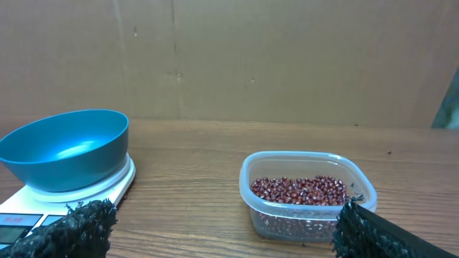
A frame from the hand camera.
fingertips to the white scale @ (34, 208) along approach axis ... 166 mm.
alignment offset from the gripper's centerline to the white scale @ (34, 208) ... Left 264 mm; down 159 mm.
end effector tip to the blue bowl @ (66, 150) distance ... 415 mm.
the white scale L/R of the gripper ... Left.
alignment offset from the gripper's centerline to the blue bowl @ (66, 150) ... Left 282 mm; down 131 mm.
